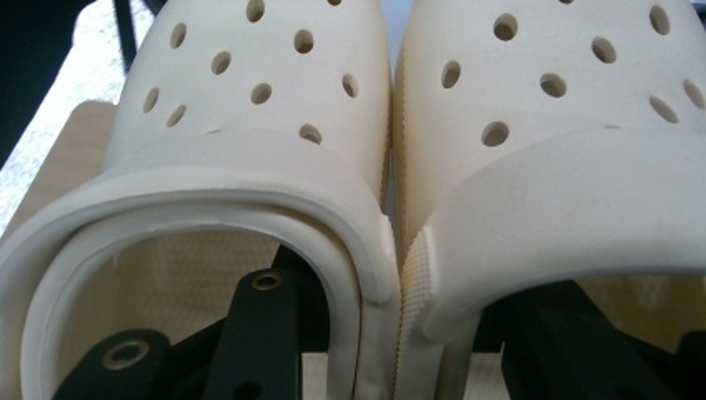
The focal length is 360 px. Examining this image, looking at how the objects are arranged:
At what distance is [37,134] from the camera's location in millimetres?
1045

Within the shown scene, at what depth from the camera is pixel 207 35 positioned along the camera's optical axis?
3.82 inches

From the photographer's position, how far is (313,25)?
0.311 ft

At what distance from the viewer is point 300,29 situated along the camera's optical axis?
0.308 feet

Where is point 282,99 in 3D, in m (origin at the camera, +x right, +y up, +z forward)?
(-0.016, 0.023, 0.084)

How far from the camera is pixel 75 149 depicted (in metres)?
0.451

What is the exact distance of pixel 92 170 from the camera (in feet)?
1.436

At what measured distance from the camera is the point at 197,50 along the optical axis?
96 mm

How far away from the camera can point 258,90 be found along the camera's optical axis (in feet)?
0.289

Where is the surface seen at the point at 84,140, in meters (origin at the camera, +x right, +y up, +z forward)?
(-0.339, 0.074, 0.453)

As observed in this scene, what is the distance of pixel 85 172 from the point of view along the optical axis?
43.8 centimetres

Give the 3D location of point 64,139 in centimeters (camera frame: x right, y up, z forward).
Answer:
(-36.8, 7.7, 45.8)
